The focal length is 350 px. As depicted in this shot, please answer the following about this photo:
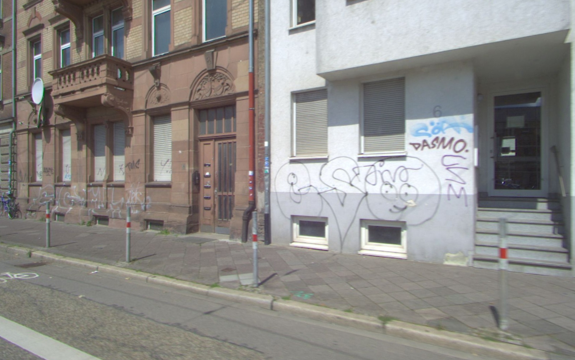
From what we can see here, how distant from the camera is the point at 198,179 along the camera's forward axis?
970 centimetres

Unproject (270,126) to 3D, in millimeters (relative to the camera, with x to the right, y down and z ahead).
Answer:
(-389, -1197, 8136)

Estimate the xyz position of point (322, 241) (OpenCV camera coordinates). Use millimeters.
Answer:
(759, 1263, 7553)

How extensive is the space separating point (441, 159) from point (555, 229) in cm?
217

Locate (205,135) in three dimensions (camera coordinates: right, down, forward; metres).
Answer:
(-2.25, -1.18, 9.64)

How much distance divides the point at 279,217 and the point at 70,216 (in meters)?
8.81

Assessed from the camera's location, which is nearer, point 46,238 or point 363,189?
point 363,189

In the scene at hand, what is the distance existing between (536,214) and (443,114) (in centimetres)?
242

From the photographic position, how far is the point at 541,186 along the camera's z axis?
8.40 metres

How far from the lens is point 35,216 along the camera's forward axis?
14.0 metres

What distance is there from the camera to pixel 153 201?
1045 cm

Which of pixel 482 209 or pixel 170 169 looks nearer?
pixel 482 209

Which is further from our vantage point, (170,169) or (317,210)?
(170,169)

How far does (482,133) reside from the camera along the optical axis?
7.34 m

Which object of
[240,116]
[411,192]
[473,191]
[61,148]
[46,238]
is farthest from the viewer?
[61,148]

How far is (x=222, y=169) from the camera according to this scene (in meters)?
11.1

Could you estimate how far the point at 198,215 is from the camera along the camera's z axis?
385 inches

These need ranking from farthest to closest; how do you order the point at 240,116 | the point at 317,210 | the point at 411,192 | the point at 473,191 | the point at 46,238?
1. the point at 46,238
2. the point at 240,116
3. the point at 317,210
4. the point at 411,192
5. the point at 473,191

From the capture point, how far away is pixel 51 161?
13.6m

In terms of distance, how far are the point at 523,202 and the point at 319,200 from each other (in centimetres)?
389

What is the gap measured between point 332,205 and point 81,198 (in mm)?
9677

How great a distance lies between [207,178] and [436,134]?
6035mm

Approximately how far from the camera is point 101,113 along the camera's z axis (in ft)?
39.1
